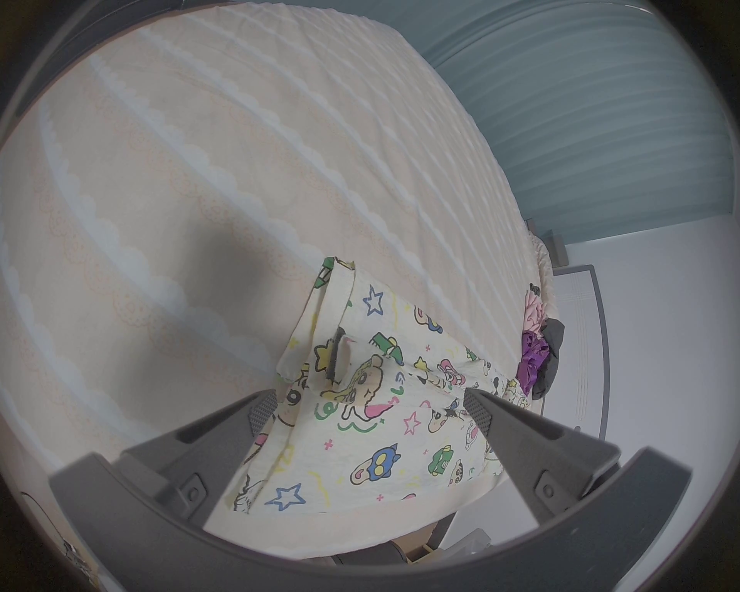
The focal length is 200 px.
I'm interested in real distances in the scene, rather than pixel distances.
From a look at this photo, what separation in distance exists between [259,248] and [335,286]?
5.9 cm

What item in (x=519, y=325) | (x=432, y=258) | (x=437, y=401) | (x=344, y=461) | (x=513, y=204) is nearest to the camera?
(x=344, y=461)

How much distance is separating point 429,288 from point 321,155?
18.1 cm

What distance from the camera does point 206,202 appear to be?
0.323ft

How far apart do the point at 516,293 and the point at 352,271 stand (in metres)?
0.63

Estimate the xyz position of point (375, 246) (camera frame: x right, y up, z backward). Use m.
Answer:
(0.006, 0.046, -0.182)

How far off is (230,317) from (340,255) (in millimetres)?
92

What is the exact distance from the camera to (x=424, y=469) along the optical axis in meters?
0.18

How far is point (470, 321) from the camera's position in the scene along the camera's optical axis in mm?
293

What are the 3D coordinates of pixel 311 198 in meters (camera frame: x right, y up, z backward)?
(-0.046, 0.078, -0.148)

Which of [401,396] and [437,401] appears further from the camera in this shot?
[437,401]

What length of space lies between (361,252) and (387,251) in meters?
0.03

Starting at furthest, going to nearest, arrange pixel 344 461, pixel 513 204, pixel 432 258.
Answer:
pixel 513 204 > pixel 432 258 > pixel 344 461

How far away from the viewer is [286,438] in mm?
101

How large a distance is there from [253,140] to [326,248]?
10.9 centimetres

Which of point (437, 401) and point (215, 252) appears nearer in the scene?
point (215, 252)

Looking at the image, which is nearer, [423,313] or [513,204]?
[423,313]

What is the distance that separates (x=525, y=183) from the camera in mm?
1065

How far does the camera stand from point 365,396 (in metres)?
0.13

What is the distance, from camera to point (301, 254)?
13.8 centimetres

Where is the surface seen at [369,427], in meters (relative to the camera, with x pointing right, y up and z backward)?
(0.001, -0.106, -0.144)

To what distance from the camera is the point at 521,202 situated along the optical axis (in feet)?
3.95

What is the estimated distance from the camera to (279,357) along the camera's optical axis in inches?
4.66
